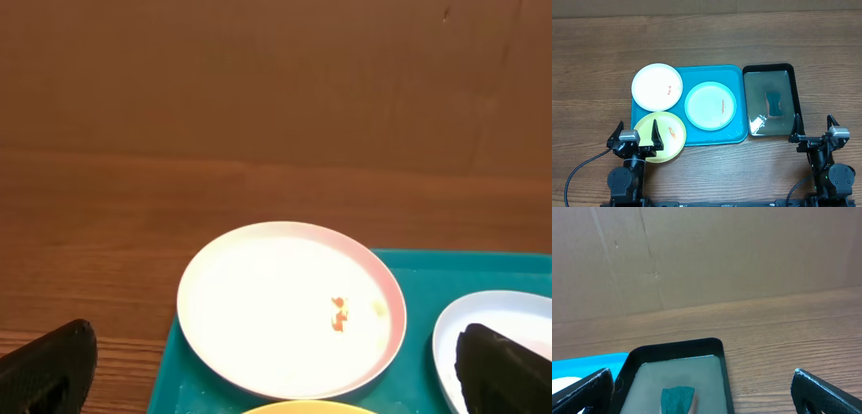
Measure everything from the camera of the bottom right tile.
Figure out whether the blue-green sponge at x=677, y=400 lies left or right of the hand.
left

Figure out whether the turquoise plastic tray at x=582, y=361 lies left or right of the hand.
left

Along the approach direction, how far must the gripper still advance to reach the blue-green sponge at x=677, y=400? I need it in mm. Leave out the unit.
116

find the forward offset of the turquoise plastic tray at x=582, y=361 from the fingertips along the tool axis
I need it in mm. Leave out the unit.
257

